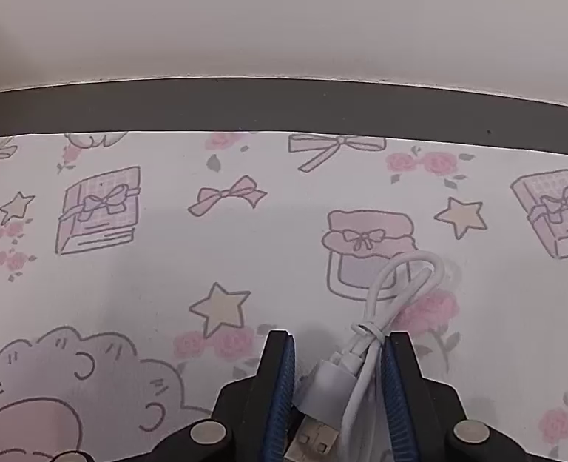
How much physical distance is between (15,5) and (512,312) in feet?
0.94

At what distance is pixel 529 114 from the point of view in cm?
19.3

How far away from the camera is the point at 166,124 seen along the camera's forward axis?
20.8 centimetres

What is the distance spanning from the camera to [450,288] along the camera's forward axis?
14.0 centimetres

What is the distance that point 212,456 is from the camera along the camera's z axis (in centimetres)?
7.3

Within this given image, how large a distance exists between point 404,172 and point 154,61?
0.15 meters

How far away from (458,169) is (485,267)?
4.8cm

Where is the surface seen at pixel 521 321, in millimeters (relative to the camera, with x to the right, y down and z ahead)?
(75, 29, 129)

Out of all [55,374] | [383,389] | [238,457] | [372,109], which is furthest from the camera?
[372,109]

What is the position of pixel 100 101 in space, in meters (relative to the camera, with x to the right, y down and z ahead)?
(-0.102, -0.069, 0.228)

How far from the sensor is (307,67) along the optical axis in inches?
8.62

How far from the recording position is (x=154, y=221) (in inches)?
6.70

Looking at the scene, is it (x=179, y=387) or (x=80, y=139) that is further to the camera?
(x=80, y=139)

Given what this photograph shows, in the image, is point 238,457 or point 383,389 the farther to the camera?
point 383,389

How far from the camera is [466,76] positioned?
204 millimetres

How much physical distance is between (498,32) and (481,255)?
111 mm

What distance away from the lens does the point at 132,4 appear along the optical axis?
203 millimetres

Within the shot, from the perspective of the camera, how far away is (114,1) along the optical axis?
0.20 metres

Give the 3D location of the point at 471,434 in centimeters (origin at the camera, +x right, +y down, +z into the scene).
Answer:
(3.4, 3.8, 7.4)

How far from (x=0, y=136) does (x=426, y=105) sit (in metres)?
0.23

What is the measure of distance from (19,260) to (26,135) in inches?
3.58

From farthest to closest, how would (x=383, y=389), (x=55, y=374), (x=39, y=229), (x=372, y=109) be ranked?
(x=372, y=109) → (x=39, y=229) → (x=55, y=374) → (x=383, y=389)
